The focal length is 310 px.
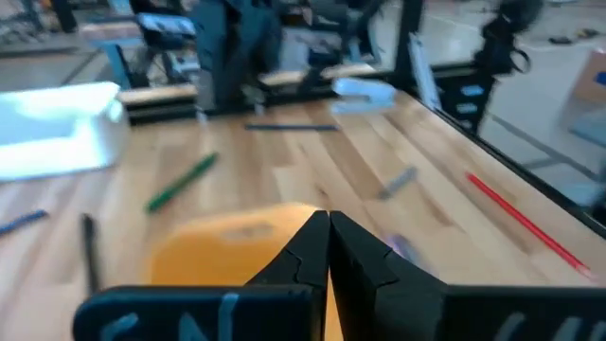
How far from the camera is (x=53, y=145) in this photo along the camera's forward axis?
413 millimetres

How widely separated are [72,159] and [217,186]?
0.217m

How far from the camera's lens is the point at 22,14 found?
13.646ft

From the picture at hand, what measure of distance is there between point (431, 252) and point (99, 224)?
0.378m

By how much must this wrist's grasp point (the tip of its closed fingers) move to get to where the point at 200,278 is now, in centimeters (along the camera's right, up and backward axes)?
(-9.7, -6.8, -14.4)

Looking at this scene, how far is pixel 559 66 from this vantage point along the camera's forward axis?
2.996 metres

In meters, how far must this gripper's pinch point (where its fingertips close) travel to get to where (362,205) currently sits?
0.273

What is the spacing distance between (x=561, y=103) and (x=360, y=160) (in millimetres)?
2750

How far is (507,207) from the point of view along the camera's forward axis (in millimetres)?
361

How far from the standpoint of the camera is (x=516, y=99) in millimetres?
2448

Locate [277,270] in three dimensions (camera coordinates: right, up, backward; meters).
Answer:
(-0.006, -0.020, -0.064)

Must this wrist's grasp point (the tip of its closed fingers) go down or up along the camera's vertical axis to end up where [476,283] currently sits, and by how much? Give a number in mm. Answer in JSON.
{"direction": "down", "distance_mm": 84}

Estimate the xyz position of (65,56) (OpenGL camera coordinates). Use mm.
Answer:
(-2877, 1404, -3648)

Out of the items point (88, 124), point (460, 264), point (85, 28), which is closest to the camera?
point (460, 264)

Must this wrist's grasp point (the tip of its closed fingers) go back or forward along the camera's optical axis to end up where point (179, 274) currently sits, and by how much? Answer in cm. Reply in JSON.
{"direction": "forward", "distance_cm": 13.6}

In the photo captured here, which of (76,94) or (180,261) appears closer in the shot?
(180,261)

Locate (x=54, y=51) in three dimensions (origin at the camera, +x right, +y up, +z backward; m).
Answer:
(-3.132, 1.519, -3.792)

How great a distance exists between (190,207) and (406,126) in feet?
1.217

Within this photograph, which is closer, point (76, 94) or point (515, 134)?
point (76, 94)

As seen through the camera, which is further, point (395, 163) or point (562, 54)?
point (562, 54)

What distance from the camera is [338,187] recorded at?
404mm

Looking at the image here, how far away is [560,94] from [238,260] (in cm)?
319.1

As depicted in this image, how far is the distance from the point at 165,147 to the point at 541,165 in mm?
2022

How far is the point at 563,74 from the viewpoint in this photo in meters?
2.834

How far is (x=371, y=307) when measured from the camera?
62 mm

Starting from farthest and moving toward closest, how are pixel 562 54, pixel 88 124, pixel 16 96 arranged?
pixel 562 54 → pixel 16 96 → pixel 88 124

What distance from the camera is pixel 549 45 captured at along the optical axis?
11.621 ft
